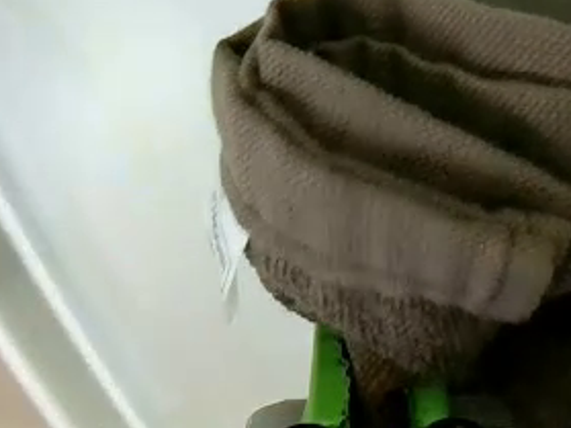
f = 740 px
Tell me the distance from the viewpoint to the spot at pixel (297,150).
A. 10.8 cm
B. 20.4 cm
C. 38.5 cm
A
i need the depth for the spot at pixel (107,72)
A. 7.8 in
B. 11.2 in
A
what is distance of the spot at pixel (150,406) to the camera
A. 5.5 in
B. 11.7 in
B
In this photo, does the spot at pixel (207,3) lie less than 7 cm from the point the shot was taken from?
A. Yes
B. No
B
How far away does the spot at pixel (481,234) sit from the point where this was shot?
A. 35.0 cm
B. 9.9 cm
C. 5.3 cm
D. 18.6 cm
B
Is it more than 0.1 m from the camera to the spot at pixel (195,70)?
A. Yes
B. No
A
